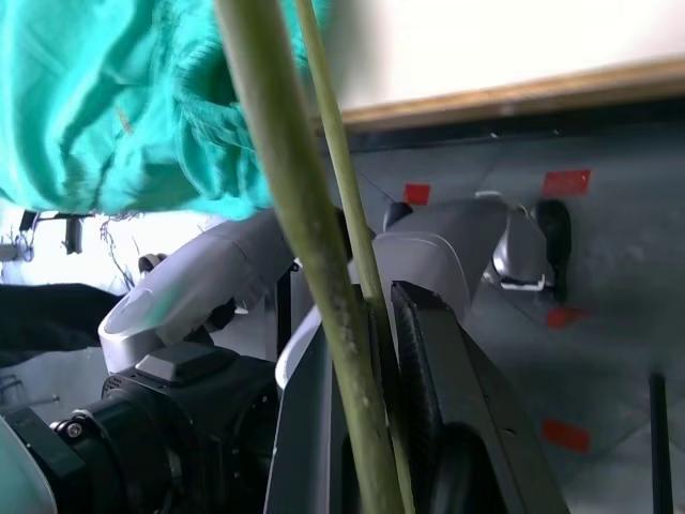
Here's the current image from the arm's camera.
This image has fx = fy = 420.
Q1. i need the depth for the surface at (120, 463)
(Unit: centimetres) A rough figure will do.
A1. 17 centimetres

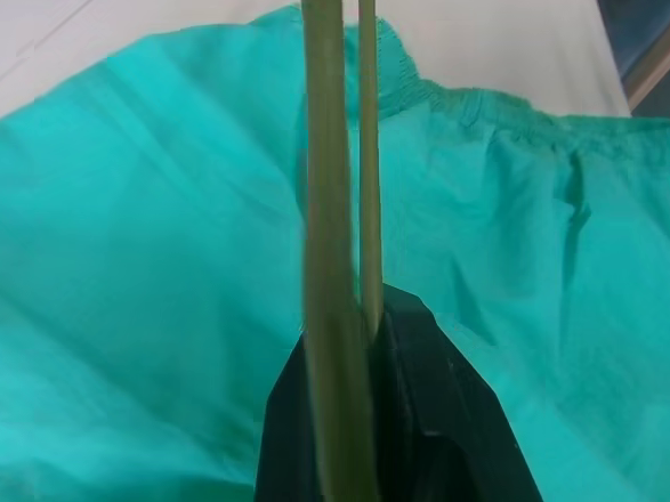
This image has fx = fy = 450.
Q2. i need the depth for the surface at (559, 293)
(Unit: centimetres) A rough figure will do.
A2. 21 centimetres

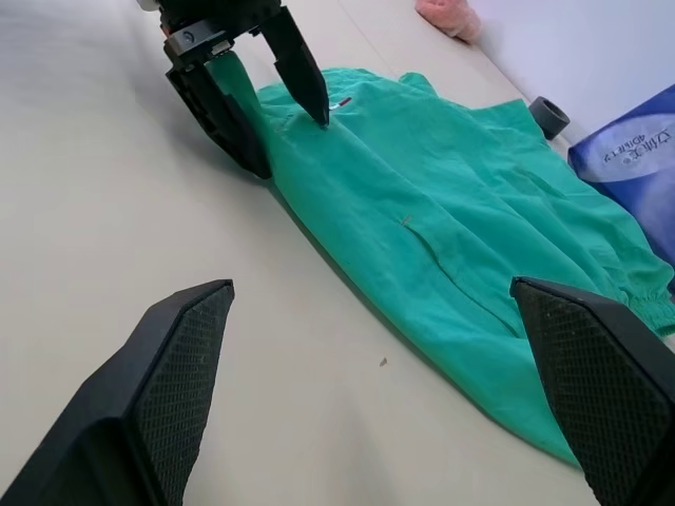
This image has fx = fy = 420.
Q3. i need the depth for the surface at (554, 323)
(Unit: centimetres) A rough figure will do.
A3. 8 centimetres

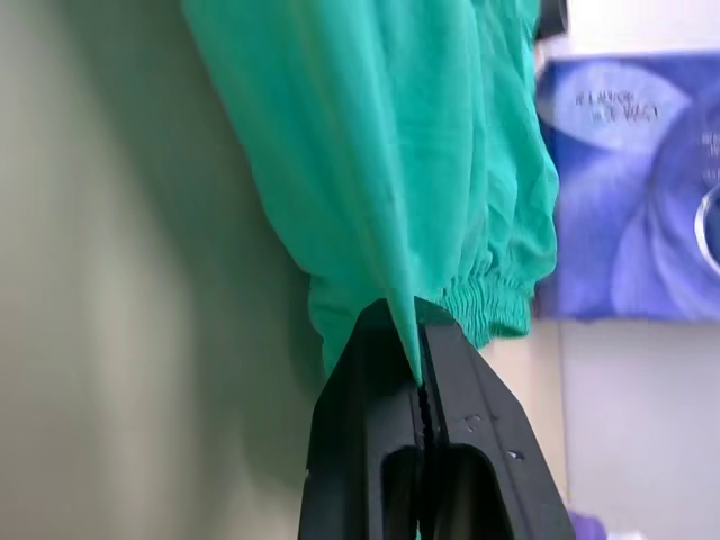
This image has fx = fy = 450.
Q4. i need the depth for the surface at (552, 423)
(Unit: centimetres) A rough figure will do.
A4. 47 centimetres

